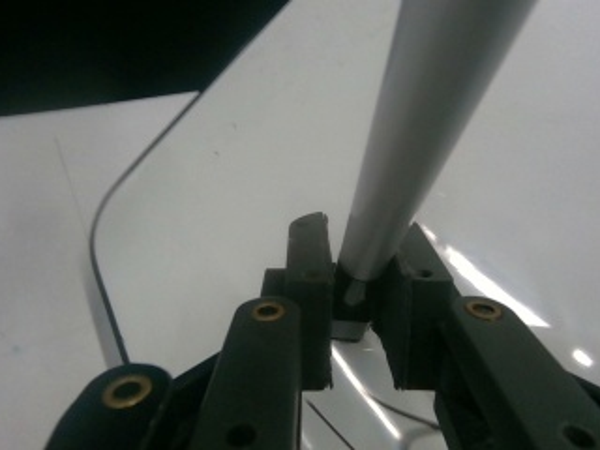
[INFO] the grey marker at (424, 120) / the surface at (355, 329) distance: 0.06 m
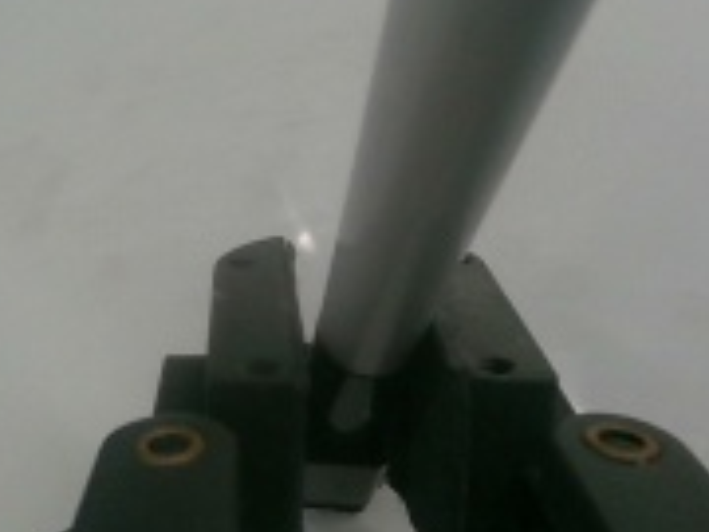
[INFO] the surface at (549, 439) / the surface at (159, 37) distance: 0.12 m
